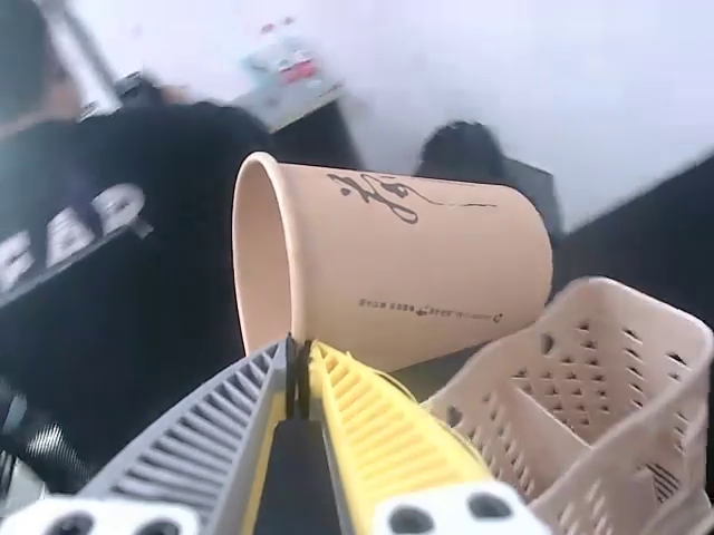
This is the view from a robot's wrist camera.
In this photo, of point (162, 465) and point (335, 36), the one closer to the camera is point (162, 465).
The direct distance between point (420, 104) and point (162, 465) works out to one hundred thirty centimetres.
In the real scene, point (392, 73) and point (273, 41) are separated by forty-five centimetres, point to point.
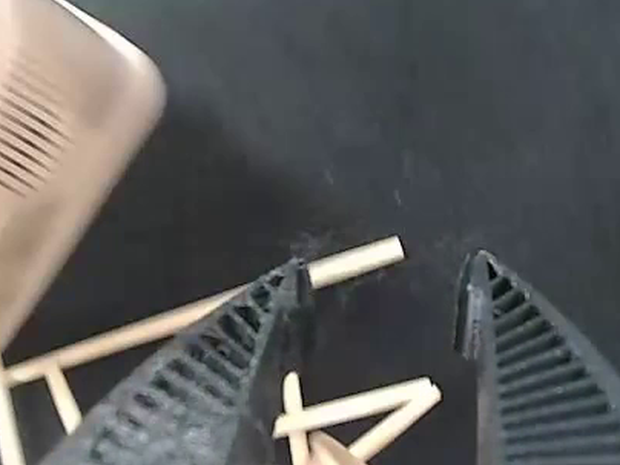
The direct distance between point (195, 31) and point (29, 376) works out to fifteen centimetres.
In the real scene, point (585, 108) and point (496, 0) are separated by six centimetres, point to point.
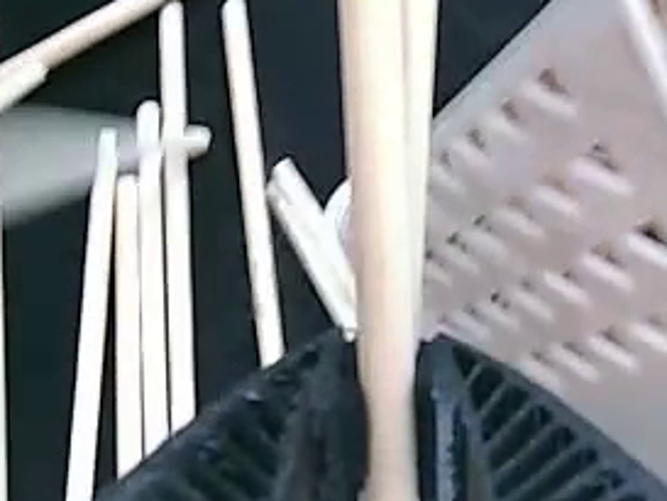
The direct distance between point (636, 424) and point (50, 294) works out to fourteen centimetres.
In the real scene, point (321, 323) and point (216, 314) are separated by three centimetres, point to point.
